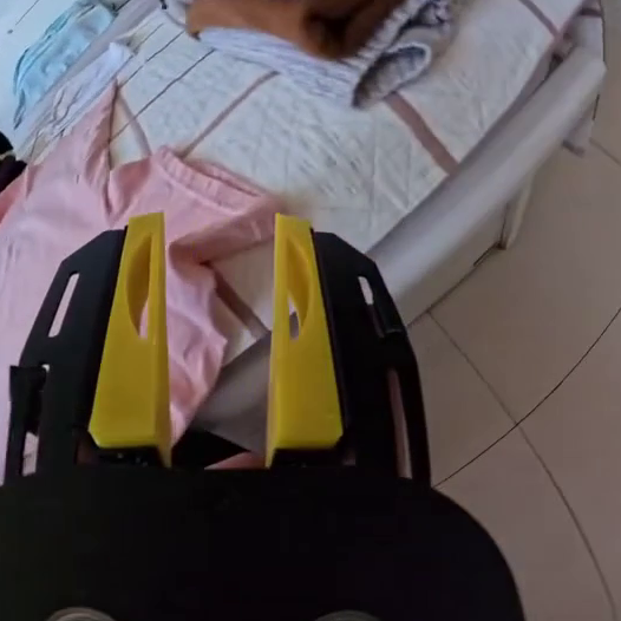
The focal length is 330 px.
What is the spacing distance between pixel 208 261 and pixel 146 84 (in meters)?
0.416

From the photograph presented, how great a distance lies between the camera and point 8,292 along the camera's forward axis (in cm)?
35.8

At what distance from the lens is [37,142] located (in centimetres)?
66.4

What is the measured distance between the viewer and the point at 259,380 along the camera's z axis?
1.013 ft

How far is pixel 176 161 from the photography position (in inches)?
10.46

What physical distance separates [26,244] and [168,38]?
1.647ft

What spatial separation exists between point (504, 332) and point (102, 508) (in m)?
0.829

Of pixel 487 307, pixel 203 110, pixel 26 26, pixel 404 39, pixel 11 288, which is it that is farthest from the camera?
pixel 26 26

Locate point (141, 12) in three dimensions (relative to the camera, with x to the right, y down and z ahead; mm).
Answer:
(-547, -1073, 756)

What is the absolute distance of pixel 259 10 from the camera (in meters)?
0.180

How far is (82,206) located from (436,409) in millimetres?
773

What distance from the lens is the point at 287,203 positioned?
23.6 centimetres

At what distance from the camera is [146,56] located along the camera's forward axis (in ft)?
1.566

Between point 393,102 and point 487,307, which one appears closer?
point 393,102

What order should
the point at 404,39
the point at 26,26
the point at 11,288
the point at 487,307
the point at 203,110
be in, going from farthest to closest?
the point at 26,26 → the point at 487,307 → the point at 11,288 → the point at 203,110 → the point at 404,39

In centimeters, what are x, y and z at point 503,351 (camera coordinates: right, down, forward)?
(44.3, 10.1, 70.7)

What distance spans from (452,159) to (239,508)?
267 millimetres

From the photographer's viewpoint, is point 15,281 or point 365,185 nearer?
point 365,185

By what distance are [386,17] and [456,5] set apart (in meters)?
0.085

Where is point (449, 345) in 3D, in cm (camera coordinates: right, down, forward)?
(32.3, 8.5, 75.1)

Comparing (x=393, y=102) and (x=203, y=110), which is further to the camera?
(x=203, y=110)

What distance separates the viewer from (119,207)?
0.922 ft

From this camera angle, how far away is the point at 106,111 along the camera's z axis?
1.381 ft
